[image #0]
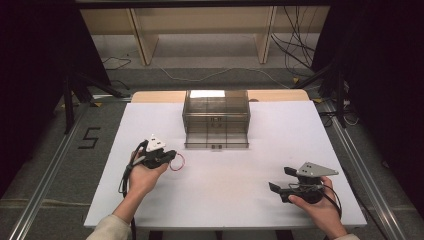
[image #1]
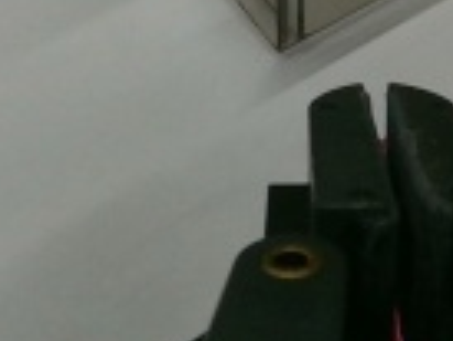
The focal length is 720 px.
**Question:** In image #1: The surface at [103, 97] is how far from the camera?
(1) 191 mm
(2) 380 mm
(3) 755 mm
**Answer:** 1

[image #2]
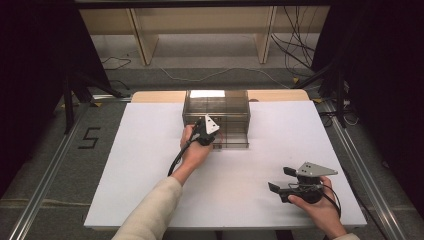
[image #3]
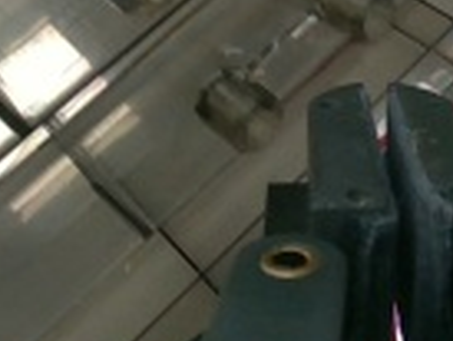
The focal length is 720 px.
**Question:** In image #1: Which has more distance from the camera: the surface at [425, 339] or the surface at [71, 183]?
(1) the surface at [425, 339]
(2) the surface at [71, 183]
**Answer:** 2

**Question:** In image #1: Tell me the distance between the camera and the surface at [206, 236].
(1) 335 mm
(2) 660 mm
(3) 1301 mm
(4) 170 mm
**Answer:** 4

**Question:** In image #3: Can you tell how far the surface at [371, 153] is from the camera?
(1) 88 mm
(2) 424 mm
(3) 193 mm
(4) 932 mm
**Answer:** 1

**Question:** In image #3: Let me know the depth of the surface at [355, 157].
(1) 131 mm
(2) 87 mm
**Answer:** 2

